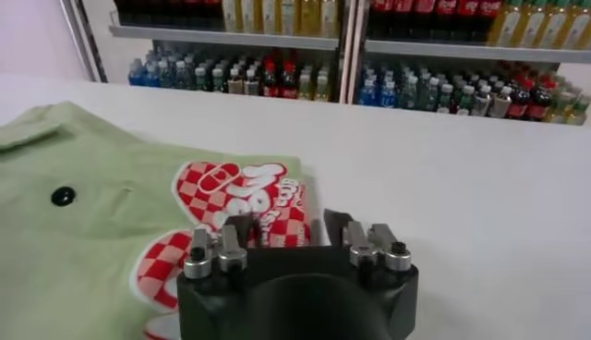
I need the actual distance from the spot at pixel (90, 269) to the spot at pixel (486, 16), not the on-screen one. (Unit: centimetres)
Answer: 130.6 cm.
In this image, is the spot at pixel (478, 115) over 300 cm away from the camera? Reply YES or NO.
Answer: NO.
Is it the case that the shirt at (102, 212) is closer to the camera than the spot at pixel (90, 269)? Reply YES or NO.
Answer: NO.
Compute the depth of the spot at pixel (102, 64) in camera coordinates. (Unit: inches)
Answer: 47.7 in.
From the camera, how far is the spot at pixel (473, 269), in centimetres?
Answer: 19.7 cm.
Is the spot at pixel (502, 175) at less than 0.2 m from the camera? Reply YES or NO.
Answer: NO.
